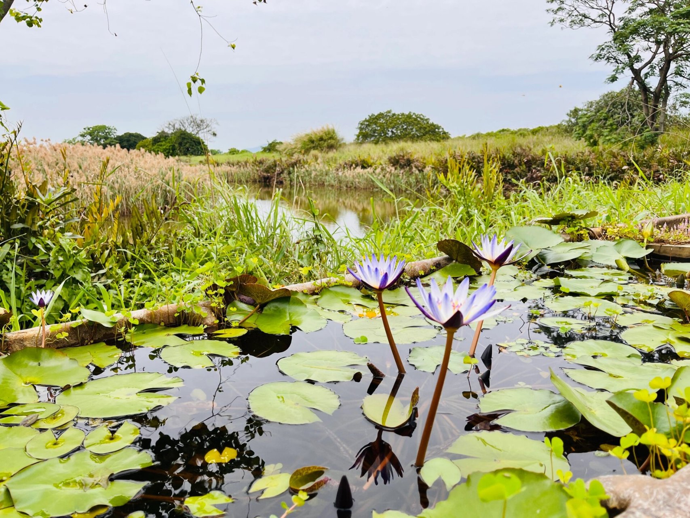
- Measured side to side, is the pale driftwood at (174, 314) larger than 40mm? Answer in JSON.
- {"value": true}
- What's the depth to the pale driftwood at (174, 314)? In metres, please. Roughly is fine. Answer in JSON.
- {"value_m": 2.04}
